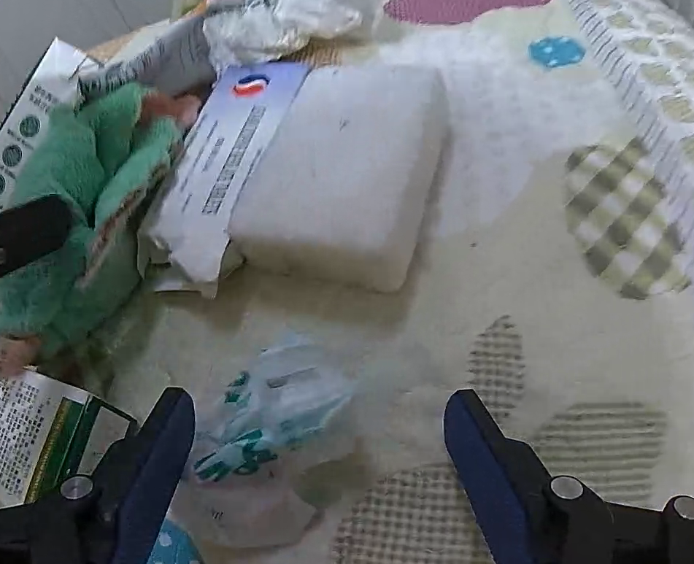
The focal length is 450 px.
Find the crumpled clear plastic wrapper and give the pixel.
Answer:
[276,421]

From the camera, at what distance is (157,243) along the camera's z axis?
15.9 centimetres

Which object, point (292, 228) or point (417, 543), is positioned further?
point (292, 228)

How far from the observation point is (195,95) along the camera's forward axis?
0.19 m

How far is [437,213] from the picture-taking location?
15.9 centimetres

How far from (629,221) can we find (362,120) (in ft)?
0.34

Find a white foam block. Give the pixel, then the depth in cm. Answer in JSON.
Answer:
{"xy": [350, 180], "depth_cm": 13.8}

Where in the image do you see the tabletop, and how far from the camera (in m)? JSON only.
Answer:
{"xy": [525, 290], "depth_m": 0.136}

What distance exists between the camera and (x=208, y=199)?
0.526ft

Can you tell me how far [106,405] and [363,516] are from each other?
0.09 m

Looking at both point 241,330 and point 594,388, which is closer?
point 594,388

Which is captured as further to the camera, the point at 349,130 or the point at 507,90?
the point at 507,90

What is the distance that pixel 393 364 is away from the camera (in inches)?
5.32

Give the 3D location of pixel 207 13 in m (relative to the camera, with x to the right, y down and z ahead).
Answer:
(-0.063, -0.128, 0.178)

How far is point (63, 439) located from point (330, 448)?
0.274 feet

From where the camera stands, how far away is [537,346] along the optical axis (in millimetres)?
127

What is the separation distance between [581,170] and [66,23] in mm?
1043

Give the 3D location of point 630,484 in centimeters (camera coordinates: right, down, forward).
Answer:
(8.1, 5.6, 9.9)

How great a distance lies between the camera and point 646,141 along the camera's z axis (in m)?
0.15

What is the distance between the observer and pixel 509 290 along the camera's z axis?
13.8 centimetres
